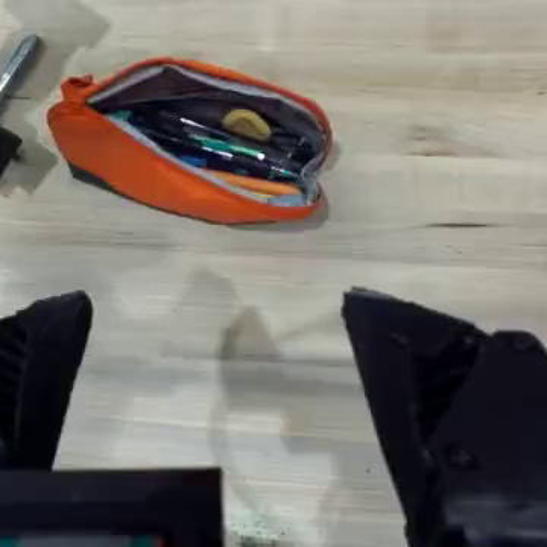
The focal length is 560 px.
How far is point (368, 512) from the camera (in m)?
0.436
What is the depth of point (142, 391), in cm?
46.9
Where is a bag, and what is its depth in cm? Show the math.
Location: (161, 91)
Opposite edges: (56, 105), (318, 170)
Size in pixels = √((318 - 56)² + (170 - 105)²) = 270 px
True size ≈ 20.8 cm
Depth = focal length · true size / size in pixels = 560 · 20.8 / 270 = 43.1 cm
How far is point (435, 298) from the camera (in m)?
0.449
